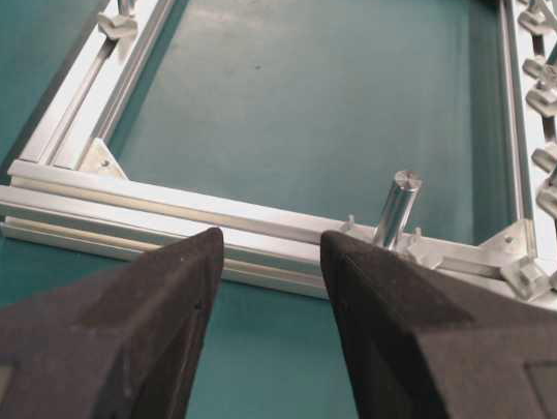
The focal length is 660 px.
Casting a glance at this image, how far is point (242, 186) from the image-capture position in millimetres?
389

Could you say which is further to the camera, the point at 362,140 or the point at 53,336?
the point at 362,140

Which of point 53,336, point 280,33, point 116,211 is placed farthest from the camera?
point 280,33

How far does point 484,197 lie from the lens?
0.405 m

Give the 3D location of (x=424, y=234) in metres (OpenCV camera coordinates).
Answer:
(0.084, 0.014, 0.381)

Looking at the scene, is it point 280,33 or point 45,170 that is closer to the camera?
point 45,170

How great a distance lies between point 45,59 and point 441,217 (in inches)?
11.01

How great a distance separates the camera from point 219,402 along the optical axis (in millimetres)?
304

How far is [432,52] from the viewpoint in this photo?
49.0cm

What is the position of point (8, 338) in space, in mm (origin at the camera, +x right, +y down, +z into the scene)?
(-32, 15, 77)

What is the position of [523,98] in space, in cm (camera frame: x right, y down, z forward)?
(15.9, -7.2, 43.2)

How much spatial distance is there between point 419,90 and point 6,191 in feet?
0.917

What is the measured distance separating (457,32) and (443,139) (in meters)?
0.121

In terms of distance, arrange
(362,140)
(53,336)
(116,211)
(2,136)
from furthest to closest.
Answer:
1. (362,140)
2. (2,136)
3. (116,211)
4. (53,336)

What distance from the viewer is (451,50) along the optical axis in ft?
1.621

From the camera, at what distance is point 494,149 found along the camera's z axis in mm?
432

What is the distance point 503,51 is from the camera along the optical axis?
487 mm

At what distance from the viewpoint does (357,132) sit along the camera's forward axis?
428 mm

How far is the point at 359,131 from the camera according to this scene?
1.407ft

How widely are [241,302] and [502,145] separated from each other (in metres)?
0.212

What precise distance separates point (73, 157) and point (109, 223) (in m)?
0.052

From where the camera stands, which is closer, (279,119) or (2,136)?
(2,136)
